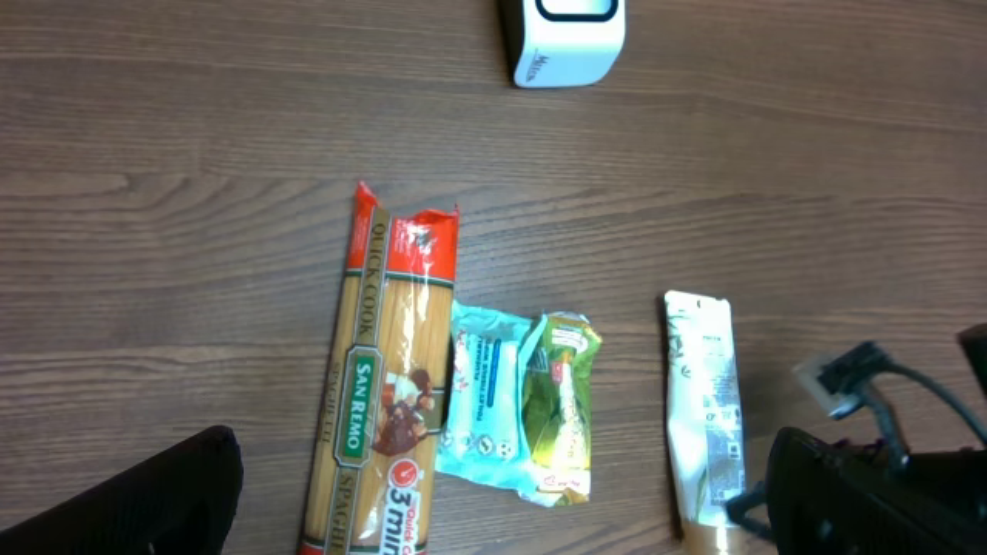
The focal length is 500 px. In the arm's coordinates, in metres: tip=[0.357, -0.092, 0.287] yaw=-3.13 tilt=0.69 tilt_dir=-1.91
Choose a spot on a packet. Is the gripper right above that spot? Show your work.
Packet: pixel (704, 392)
Where the gripper would land: (390, 394)
Offset right in the image: about 0.259 m
Offset up in the image: about -0.001 m
Image right, in the arm's axes = (cos(yaw), sin(yaw)) = (cos(-3.13), sin(-3.13)) = (-1.000, -0.012)
Image up, in the arm's axes = (-sin(yaw), cos(yaw)) = (0.012, -1.000)
Move = offset right * image right + offset up * image up = 0.259 * (-1.000, -0.012) + (-0.001) * (0.012, -1.000) = (-0.259, -0.002) m
Target = tip + move = (0.357, -0.092) + (-0.259, -0.002) = (0.098, -0.094) m
Length of the move = sqrt((-0.259)^2 + (-0.002)^2) = 0.259 m
Lined up (within 0.02 m)? 0.259 >= 0.02, so no
